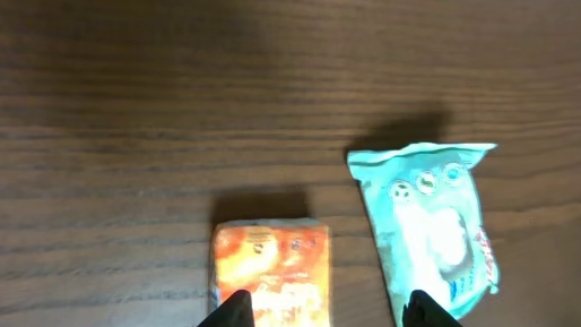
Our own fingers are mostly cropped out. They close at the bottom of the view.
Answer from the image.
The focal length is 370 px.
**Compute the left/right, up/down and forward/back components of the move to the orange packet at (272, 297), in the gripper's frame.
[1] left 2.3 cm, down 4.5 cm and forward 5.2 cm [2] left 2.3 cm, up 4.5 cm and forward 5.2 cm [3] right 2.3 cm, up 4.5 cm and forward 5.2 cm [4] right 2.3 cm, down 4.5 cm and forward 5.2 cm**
[1] left 2.3 cm, down 4.5 cm and forward 5.2 cm

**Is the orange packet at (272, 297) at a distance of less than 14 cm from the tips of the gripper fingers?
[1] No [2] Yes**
[2] Yes

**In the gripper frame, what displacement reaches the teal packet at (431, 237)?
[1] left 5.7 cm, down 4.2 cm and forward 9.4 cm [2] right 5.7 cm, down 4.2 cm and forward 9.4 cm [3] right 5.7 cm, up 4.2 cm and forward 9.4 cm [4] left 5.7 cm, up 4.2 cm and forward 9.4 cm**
[2] right 5.7 cm, down 4.2 cm and forward 9.4 cm

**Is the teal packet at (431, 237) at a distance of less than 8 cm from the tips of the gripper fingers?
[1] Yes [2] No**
[2] No

